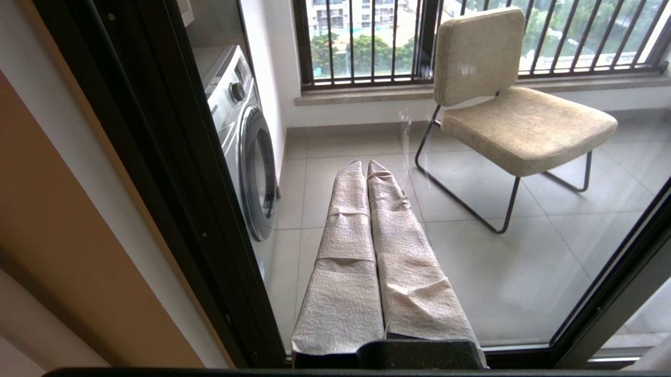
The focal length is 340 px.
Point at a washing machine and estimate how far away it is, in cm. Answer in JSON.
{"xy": [227, 77], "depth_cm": 102.3}
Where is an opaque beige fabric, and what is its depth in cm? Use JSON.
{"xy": [478, 45], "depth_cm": 158.1}
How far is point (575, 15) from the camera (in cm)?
183.7
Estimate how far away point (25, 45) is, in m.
0.358
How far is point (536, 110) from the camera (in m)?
1.628
